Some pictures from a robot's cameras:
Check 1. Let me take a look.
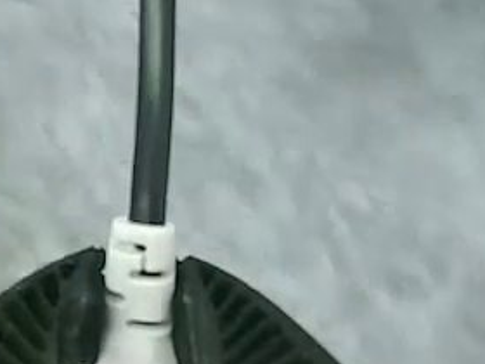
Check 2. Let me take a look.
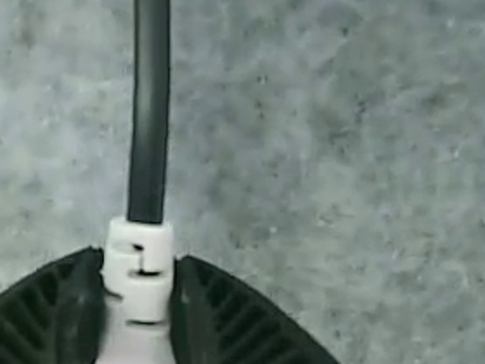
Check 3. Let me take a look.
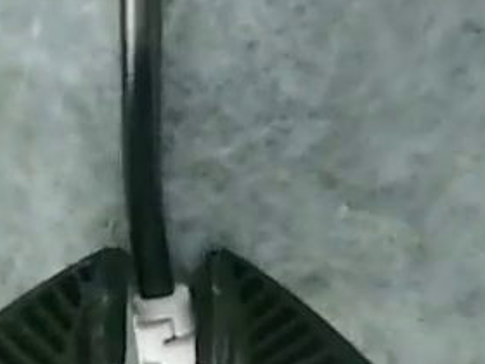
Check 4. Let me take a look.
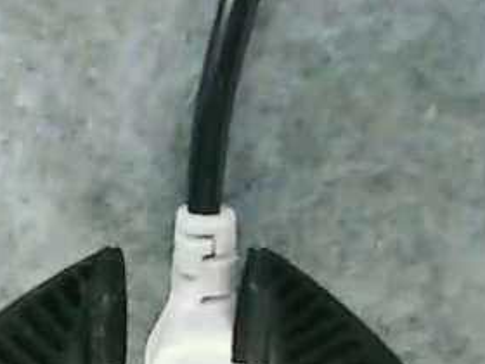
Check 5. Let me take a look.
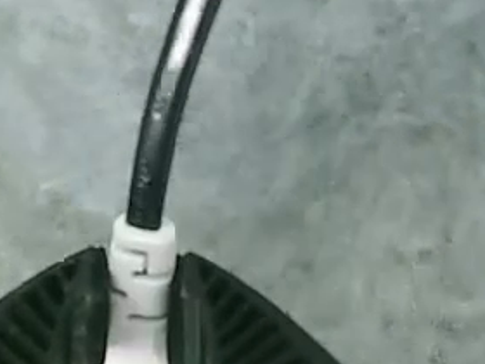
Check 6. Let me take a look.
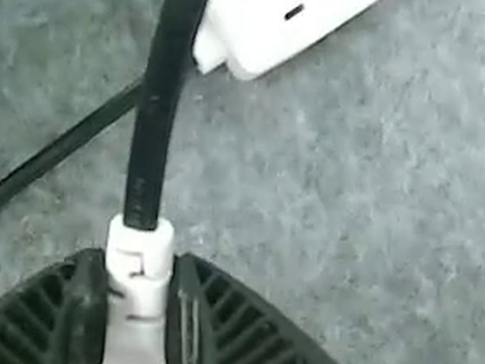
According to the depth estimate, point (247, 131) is two hundred eighteen millimetres from the camera.
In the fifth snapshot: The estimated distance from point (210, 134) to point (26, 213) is forty-four millimetres.
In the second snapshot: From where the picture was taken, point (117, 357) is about one hundred twenty-four millimetres away.
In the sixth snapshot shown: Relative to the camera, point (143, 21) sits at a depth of two hundred fourteen millimetres.
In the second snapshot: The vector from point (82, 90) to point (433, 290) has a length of eighty-two millimetres.
